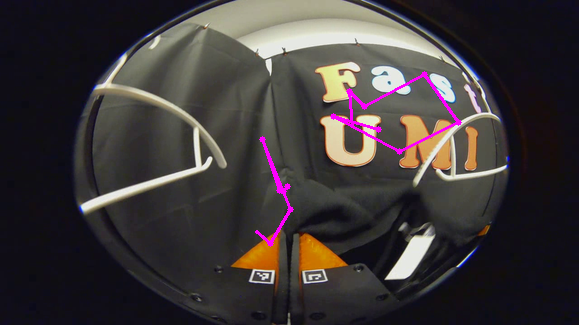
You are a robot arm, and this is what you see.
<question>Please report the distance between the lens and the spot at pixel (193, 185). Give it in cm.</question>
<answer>40.4</answer>
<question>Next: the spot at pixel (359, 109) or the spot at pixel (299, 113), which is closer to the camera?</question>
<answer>spot at pixel (359, 109)</answer>
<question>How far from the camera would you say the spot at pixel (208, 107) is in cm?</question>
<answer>47.2</answer>
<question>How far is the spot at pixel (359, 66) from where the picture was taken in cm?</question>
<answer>65.6</answer>
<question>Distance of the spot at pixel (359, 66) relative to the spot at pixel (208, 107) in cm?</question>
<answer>94.4</answer>
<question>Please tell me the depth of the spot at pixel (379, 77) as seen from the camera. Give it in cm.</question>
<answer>61.3</answer>
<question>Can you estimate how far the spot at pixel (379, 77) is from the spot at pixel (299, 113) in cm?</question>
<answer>62.0</answer>
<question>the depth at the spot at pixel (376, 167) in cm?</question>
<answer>72.3</answer>
